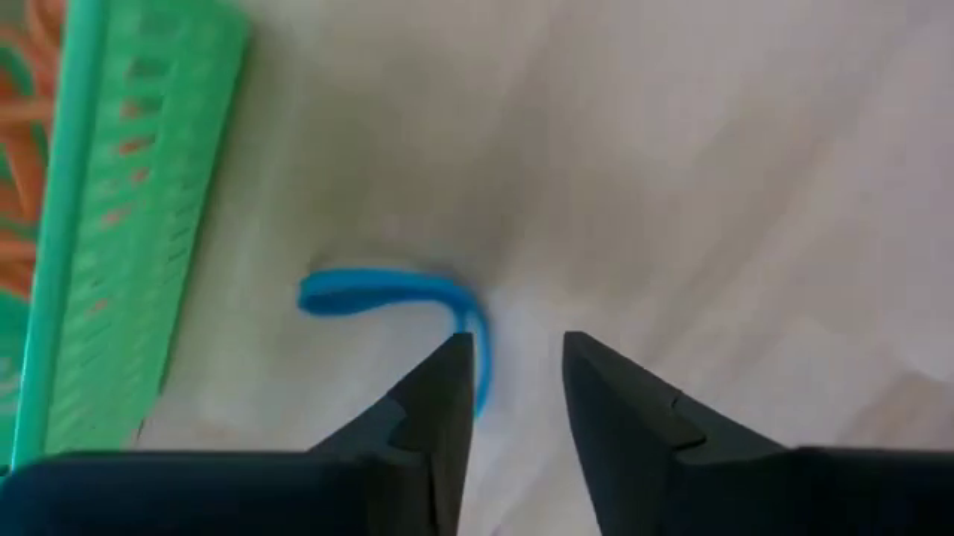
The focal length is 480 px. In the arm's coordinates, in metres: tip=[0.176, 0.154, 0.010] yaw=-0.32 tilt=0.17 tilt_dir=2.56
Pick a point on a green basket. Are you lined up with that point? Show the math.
Green basket: pixel (127, 224)
Going straight down, the gripper lands at: (531, 317)
Error right in the picture ≈ -0.078 m
Error up in the picture ≈ 0.032 m
Picture right, in the arm's axes = (cos(yaw), sin(yaw)) = (cos(-0.32), sin(-0.32)) = (0.949, -0.315)
Picture up, in the arm's axes = (-sin(yaw), cos(yaw)) = (0.315, 0.949)
Move = error right · picture right + error up · picture up = -0.078 · (0.949, -0.315) + 0.032 · (0.315, 0.949) = (-0.064, 0.055) m
New position = tip + move = (0.176, 0.154) + (-0.064, 0.055) = (0.112, 0.209) m
Length of the move = √((-0.064)² + 0.055²) = 0.084 m
Lined up (within 0.02 m)? 0.084 ≥ 0.02, so no
